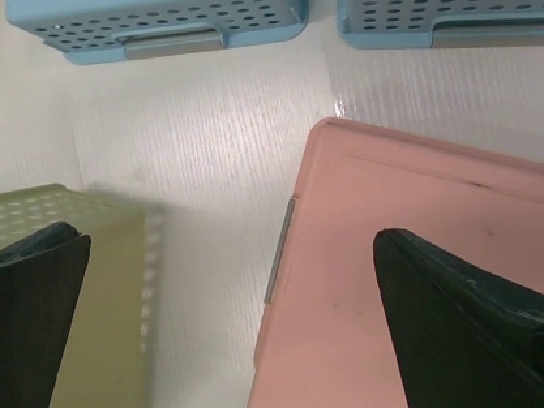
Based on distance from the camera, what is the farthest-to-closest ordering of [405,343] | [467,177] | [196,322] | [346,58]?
[196,322]
[346,58]
[467,177]
[405,343]

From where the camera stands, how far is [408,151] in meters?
0.29

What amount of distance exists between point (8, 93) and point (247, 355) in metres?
0.30

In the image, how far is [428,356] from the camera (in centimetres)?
11.4

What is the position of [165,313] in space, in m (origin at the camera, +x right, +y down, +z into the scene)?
(-0.087, 0.088, 0.414)

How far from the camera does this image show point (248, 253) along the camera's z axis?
1.302 feet

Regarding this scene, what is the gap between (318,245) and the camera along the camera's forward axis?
30.1 centimetres

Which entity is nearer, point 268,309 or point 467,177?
point 467,177

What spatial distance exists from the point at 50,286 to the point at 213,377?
0.31m

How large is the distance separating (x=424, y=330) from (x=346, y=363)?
0.652 feet

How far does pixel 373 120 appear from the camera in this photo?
37.0 cm

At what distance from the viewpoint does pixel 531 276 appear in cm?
27.9

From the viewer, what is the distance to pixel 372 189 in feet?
0.96

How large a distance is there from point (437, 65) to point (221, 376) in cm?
28.4

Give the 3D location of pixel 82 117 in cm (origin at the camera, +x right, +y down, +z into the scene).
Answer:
(-15.8, -7.2, 41.5)

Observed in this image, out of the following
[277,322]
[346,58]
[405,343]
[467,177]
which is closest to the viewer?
[405,343]

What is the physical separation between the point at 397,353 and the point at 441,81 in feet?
0.89

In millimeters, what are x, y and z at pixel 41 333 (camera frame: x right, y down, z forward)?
(-53, 30, 116)

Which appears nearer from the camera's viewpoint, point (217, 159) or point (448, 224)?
point (448, 224)

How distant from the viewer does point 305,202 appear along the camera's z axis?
0.984ft

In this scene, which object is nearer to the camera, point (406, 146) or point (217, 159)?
point (406, 146)

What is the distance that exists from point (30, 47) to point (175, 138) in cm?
15.6

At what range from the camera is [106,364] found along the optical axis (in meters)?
0.35
